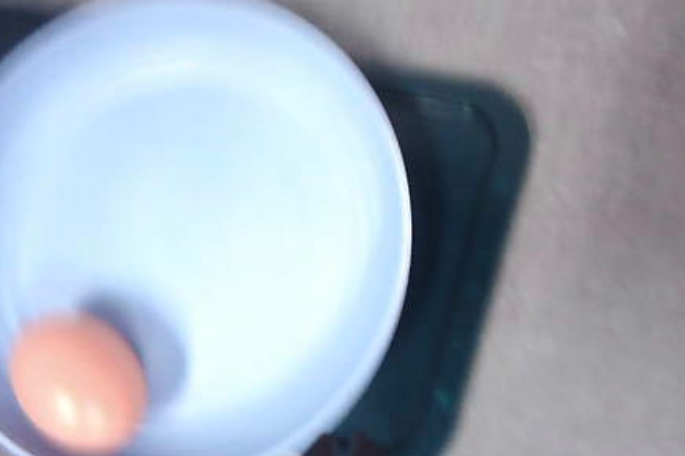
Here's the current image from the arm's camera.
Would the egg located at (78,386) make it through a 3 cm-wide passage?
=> no
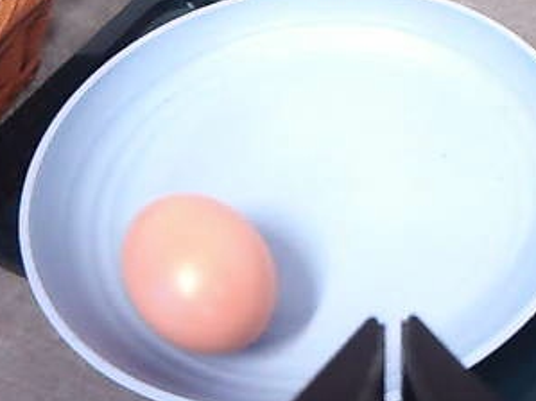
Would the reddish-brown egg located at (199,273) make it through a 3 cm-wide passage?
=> no
